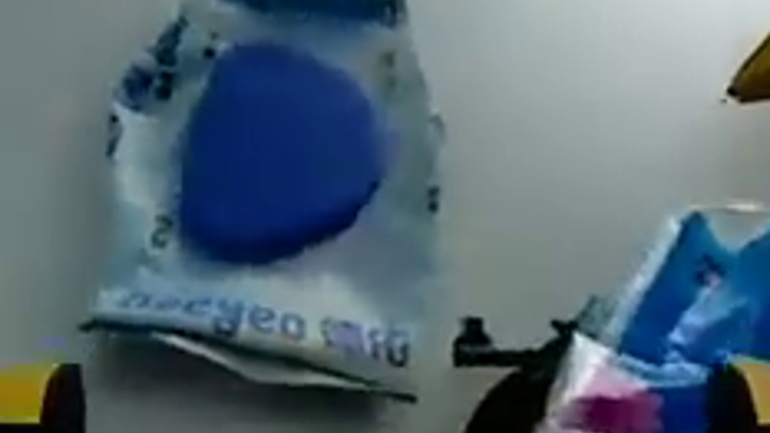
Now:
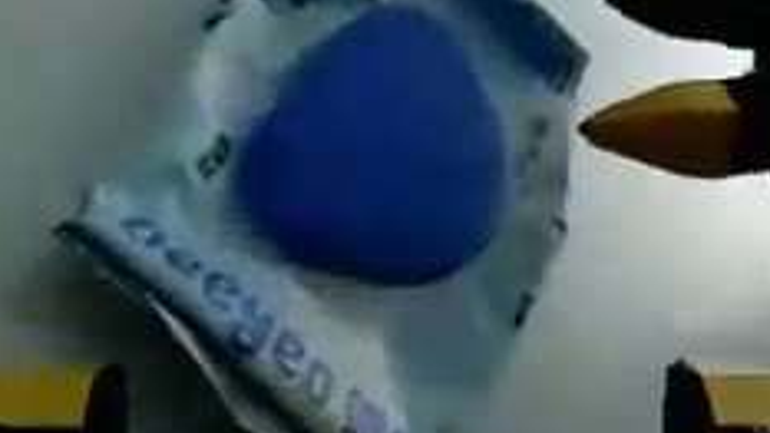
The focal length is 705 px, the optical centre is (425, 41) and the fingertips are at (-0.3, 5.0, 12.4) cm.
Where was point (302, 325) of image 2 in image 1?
[269, 298]
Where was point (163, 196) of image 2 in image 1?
[139, 273]
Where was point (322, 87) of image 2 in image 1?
[210, 139]
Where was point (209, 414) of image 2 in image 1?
[249, 390]
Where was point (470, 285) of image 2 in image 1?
[385, 204]
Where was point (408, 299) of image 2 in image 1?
[342, 240]
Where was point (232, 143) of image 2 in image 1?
[169, 217]
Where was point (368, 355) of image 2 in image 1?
[327, 292]
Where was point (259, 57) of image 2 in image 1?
[157, 150]
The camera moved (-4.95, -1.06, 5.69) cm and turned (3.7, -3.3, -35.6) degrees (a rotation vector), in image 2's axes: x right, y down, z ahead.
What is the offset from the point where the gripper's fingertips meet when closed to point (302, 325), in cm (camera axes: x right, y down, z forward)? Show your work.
Same point in image 1: (269, 298)
Lens distortion: too large to triangulate
Estimated depth ~ 15.0 cm
Right of the camera ~ -2.8 cm
Down from the camera ~ 6.5 cm
From the fingertips = (right, down, depth) - fingertips = (-2.8, 6.5, 15.0) - (-0.3, 5.0, 12.4) = (-2.5, 1.5, 2.6) cm
Would closing now pinch that exact spot? no
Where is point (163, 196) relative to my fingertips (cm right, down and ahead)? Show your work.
Same point in image 1: (139, 273)
Lens distortion: too large to triangulate
Estimated depth ~ 14.5 cm
Right of the camera ~ -5.8 cm
Down from the camera ~ 3.4 cm
From the fingertips = (right, down, depth) - fingertips = (-5.8, 3.4, 14.5) - (-0.3, 5.0, 12.4) = (-5.5, -1.6, 2.1) cm
Would closing now pinch that exact spot? no
